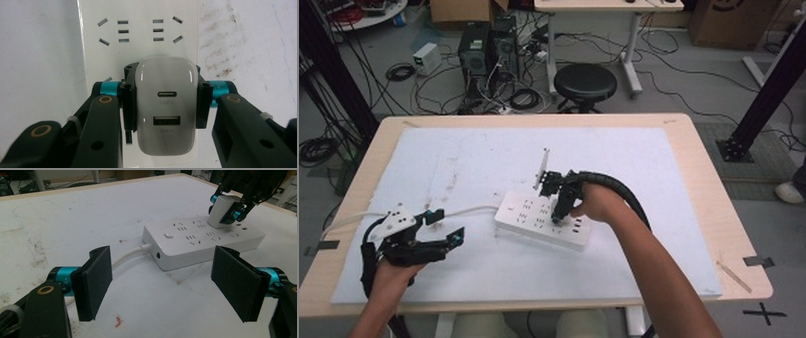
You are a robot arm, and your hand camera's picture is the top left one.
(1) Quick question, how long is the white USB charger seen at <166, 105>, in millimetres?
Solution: 57 millimetres
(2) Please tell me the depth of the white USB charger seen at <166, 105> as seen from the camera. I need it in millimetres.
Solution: 83 millimetres
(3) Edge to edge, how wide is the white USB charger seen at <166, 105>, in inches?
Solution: 1.3 inches
